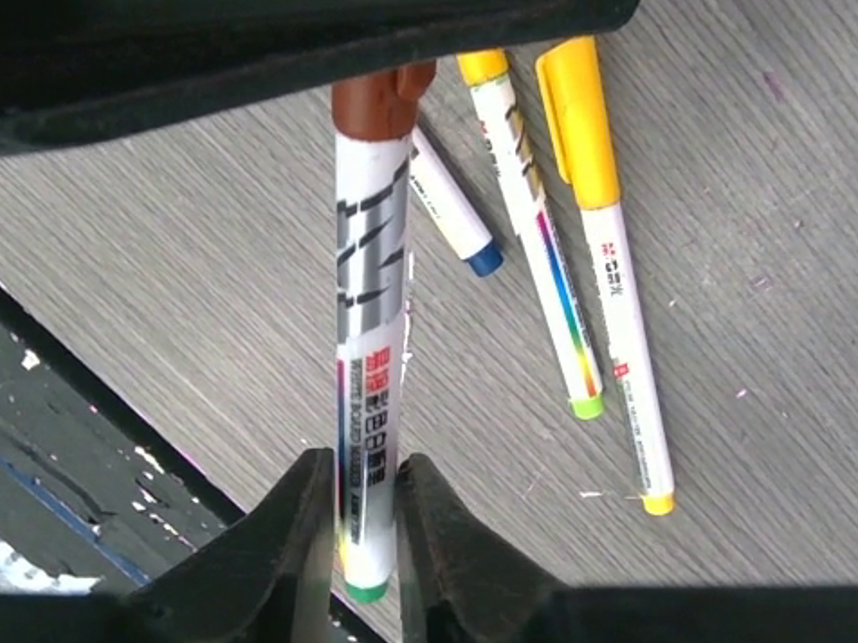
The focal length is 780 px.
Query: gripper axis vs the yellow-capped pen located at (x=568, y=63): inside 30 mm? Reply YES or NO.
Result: NO.
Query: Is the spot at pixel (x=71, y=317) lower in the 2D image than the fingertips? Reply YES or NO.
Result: NO.
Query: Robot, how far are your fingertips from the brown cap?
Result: Roughly 75 mm.
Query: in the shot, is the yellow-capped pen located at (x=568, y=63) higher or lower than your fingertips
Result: Higher.
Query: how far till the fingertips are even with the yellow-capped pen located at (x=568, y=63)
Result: Roughly 87 mm.
